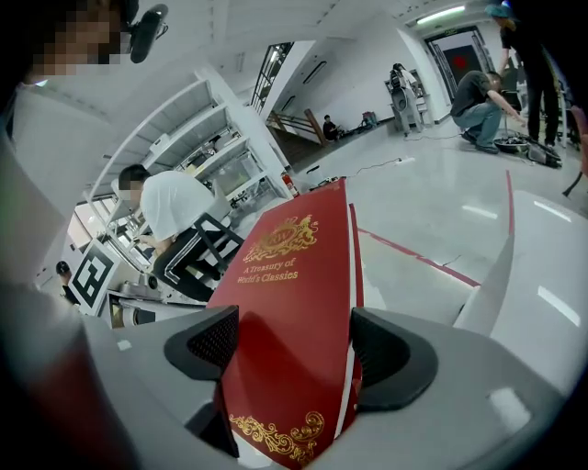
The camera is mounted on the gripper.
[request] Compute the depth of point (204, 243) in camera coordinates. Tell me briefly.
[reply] Point (204, 243) appears at a camera distance of 32.1 in.
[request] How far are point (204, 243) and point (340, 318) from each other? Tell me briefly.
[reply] Measured in 3D, the distance from point (204, 243) to point (340, 318) is 37.9 in.
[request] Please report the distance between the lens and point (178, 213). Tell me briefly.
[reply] The distance from the camera to point (178, 213) is 27.5 in.
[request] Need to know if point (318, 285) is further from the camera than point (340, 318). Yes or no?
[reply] yes
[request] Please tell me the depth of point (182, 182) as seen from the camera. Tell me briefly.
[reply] In camera coordinates, point (182, 182) has a depth of 28.1 in.
